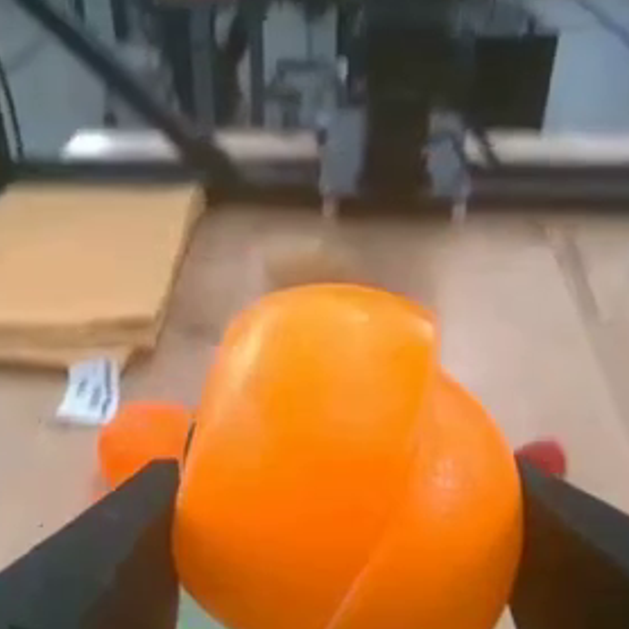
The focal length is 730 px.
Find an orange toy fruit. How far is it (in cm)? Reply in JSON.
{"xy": [347, 514], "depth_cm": 8.3}
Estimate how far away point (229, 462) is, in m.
0.089
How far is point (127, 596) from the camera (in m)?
0.076
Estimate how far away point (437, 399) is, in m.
0.093
